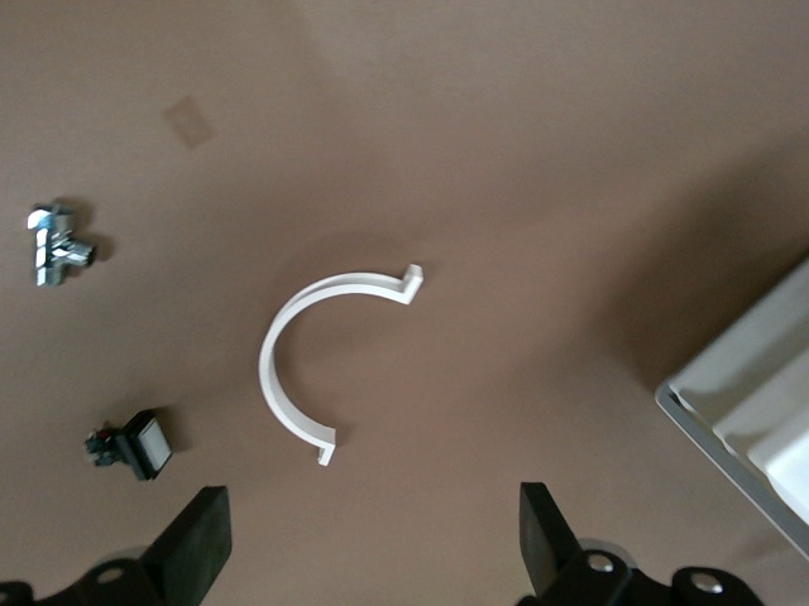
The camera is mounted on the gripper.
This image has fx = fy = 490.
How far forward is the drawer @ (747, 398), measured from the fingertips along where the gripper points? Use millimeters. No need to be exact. 230
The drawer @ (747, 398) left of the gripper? No.
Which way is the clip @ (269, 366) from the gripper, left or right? left
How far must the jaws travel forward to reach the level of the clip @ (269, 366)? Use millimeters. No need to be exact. 241
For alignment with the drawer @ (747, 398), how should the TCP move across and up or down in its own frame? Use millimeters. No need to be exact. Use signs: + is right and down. (286, 31)
